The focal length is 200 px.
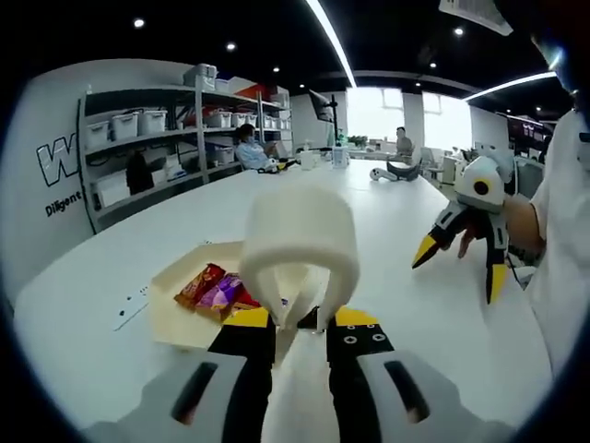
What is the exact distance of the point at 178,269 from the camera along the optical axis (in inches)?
9.55

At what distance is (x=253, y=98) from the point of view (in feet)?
11.734

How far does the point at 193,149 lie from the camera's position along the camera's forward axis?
2.442 metres

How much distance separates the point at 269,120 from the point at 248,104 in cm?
60.9

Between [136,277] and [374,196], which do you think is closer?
[136,277]

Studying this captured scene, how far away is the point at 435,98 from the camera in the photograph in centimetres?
374.4

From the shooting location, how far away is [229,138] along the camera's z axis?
321.5cm

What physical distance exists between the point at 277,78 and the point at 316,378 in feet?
18.328

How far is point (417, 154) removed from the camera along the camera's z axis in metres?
4.621

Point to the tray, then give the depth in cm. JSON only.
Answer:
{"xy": [180, 314], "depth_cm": 18.4}

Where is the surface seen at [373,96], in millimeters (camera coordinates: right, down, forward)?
(2141, -3599, 4472)

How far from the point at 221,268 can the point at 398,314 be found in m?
0.254

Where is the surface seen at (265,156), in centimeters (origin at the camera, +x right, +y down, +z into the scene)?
(-39.3, -74.3, 211.7)

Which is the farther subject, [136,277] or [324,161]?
[324,161]

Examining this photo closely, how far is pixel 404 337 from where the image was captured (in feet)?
0.505

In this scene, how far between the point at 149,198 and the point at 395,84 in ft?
20.156

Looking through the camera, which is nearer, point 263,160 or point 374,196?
point 374,196

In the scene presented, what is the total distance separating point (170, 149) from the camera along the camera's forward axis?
2199mm
